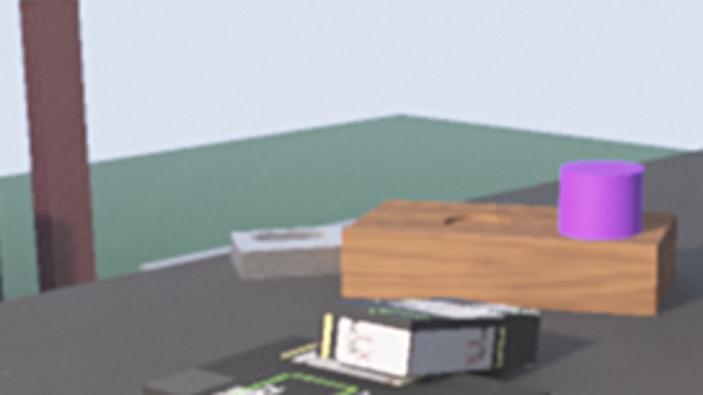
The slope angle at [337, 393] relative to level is 0 degrees.
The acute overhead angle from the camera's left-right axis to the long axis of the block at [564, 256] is 18 degrees.
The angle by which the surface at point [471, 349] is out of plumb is 0 degrees.
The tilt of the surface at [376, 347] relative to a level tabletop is 79 degrees.
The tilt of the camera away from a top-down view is 79 degrees.
